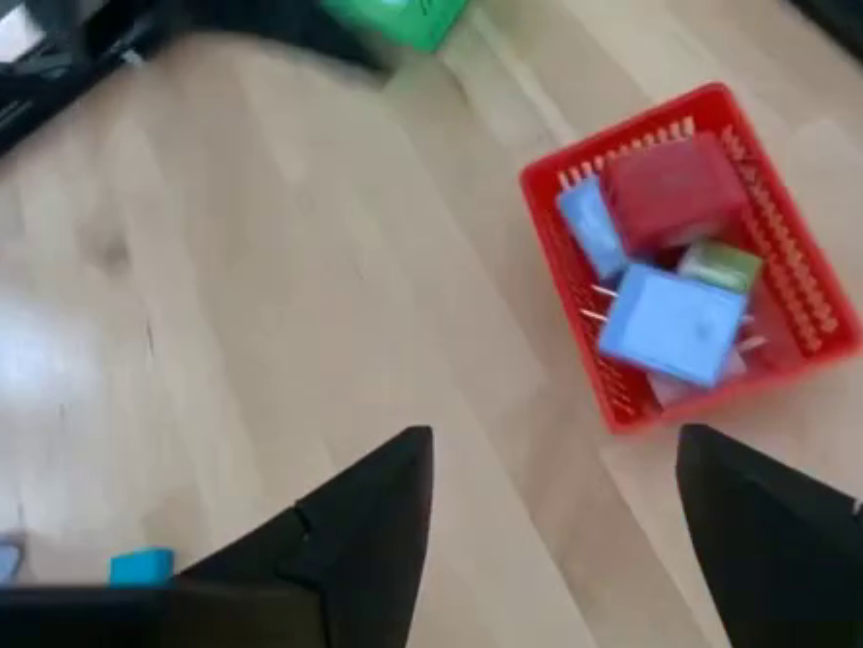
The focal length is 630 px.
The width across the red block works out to 5.8cm.
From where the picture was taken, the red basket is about 29.7cm away.
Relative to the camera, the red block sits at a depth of 29.1cm.
